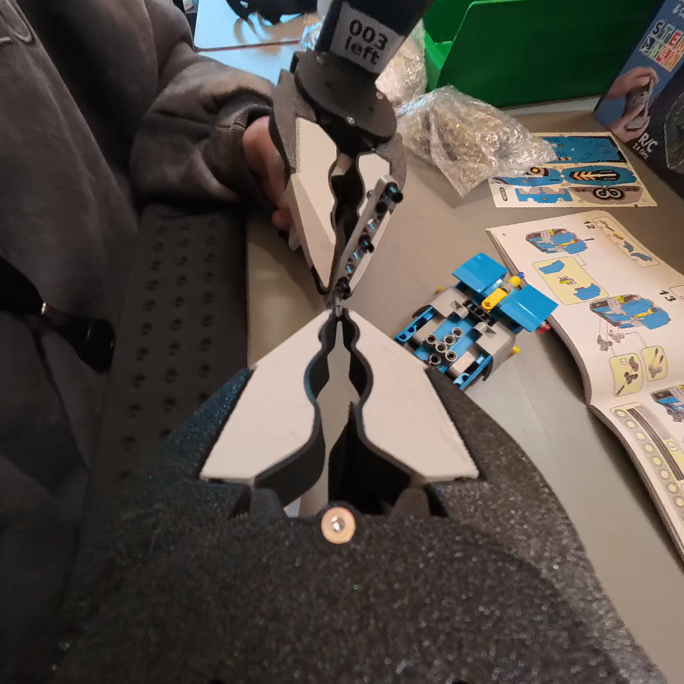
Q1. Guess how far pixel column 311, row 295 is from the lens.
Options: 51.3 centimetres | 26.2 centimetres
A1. 26.2 centimetres

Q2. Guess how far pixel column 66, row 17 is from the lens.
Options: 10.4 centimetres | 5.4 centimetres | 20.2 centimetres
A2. 20.2 centimetres

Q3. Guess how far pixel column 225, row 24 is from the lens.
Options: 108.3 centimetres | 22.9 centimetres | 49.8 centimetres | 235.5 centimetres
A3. 49.8 centimetres

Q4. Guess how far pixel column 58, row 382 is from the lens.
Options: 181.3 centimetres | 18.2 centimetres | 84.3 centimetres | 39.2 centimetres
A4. 18.2 centimetres

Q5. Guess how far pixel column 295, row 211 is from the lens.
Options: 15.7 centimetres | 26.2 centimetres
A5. 15.7 centimetres

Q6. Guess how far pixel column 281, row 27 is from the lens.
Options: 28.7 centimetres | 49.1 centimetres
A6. 49.1 centimetres

